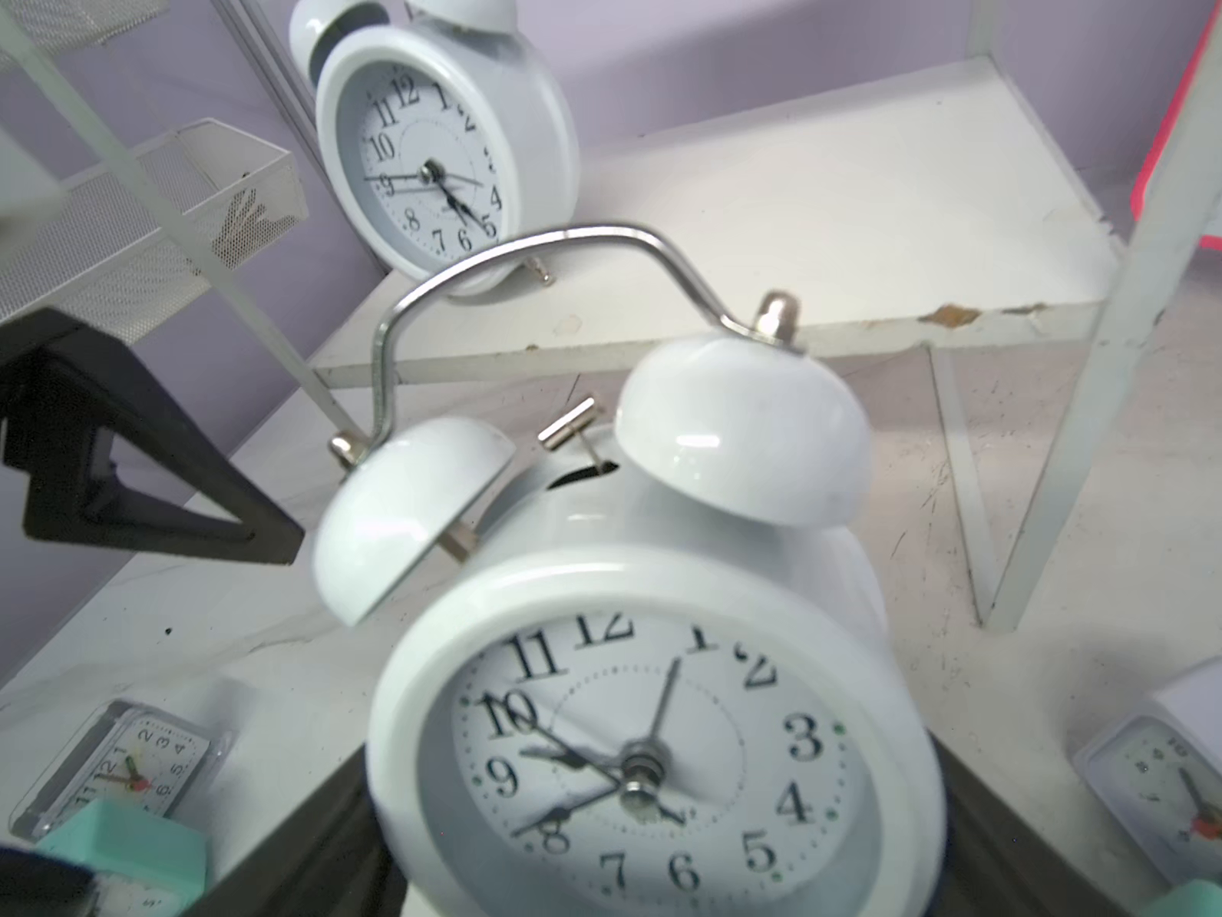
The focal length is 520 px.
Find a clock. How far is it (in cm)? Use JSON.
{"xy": [447, 139], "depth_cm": 18.0}
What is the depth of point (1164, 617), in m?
0.222
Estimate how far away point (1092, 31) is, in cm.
39.1
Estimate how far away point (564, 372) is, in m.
0.186
